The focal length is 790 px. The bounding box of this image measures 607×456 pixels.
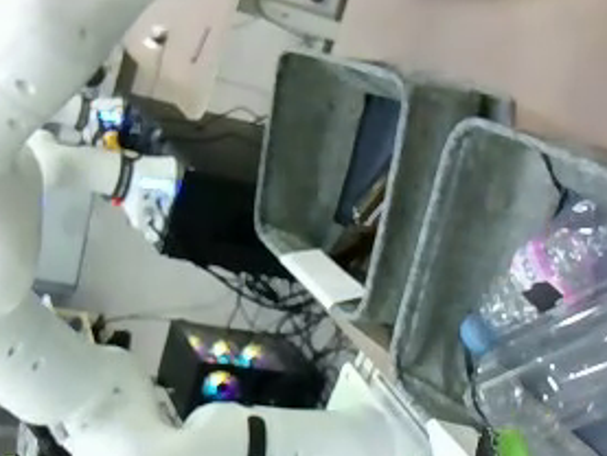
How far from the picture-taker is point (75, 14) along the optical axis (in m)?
0.54

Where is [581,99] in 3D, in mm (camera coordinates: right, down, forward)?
(225, -104, 616)

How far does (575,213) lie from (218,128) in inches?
58.55

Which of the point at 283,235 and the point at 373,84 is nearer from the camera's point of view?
the point at 373,84

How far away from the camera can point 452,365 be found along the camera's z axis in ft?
2.12

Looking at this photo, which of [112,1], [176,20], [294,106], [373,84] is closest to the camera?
[112,1]

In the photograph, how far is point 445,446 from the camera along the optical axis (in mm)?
563

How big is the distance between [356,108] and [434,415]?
414mm

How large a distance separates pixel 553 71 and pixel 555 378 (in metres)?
0.26

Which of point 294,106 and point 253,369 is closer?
point 294,106

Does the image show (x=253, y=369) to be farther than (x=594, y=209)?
Yes

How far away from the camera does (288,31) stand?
1.76 meters

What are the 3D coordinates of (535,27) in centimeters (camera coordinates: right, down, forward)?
(20.8, -17.9, 68.0)

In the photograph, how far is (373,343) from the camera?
0.73 metres

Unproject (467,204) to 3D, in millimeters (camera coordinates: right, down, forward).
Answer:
(128, -18, 612)

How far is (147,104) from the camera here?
214.7 centimetres

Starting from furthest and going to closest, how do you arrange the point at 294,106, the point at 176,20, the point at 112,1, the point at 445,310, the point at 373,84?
the point at 176,20 → the point at 294,106 → the point at 373,84 → the point at 445,310 → the point at 112,1

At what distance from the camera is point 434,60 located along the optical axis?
2.687 feet

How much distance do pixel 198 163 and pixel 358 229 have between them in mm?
1065

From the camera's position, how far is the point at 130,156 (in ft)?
6.30

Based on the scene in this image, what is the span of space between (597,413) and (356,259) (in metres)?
0.37

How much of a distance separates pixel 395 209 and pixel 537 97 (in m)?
0.16

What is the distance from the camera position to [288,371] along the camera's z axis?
7.319ft
